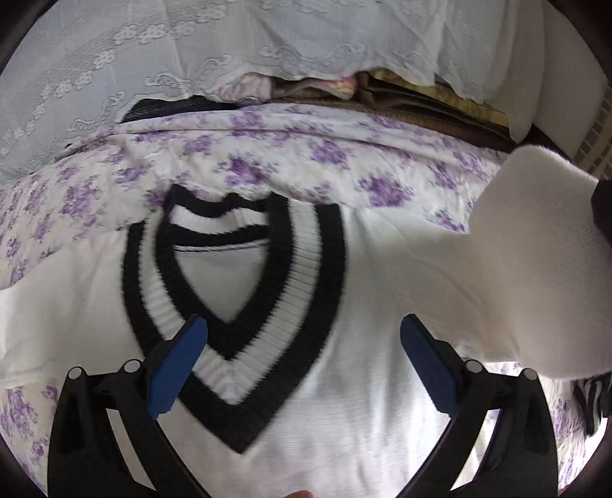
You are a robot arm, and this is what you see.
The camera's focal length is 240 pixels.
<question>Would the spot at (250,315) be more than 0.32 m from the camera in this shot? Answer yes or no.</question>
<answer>No.</answer>
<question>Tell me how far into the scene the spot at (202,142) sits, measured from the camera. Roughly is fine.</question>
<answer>0.25 m.</answer>
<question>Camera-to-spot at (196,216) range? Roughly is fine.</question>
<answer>0.21 m.</answer>
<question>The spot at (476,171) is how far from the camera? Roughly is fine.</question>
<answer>0.26 m.</answer>
